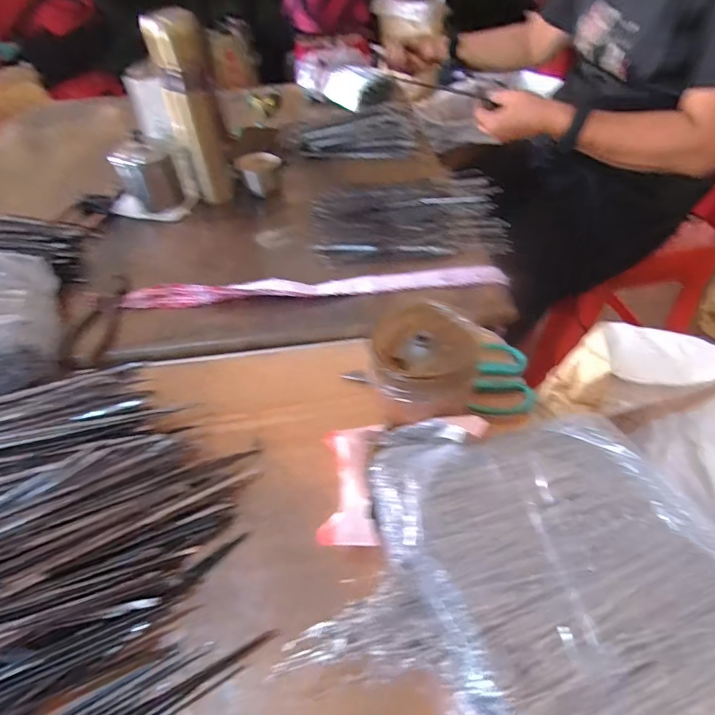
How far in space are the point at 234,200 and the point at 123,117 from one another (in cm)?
55.5

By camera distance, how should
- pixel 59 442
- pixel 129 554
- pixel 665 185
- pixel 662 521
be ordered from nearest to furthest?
pixel 662 521 < pixel 129 554 < pixel 59 442 < pixel 665 185

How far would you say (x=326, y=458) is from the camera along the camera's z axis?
0.40m

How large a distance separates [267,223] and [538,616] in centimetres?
62.0

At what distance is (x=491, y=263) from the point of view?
55.6 centimetres

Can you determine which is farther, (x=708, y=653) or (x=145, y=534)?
(x=145, y=534)

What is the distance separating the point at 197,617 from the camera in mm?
317

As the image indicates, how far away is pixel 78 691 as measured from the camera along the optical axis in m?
0.29

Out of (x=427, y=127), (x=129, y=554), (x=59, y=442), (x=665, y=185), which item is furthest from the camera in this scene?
(x=427, y=127)

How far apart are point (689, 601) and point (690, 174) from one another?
0.63m

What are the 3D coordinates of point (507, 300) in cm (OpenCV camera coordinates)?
(17.7, -6.7, 52.1)

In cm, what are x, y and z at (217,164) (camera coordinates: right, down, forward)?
(-21.5, -29.7, 67.8)

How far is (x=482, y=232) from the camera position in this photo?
599 mm

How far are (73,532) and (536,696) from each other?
316 mm

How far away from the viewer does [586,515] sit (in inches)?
11.22

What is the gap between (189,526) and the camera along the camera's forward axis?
0.35m

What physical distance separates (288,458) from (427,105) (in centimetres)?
112.8

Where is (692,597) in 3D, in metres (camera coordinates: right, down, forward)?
(0.186, 0.133, 0.244)

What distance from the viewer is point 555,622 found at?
0.783 ft

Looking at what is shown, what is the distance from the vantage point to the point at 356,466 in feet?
1.11

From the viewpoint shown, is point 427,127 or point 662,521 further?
point 427,127

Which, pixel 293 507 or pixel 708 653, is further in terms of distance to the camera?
pixel 293 507

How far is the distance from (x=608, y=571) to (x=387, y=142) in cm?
73.6
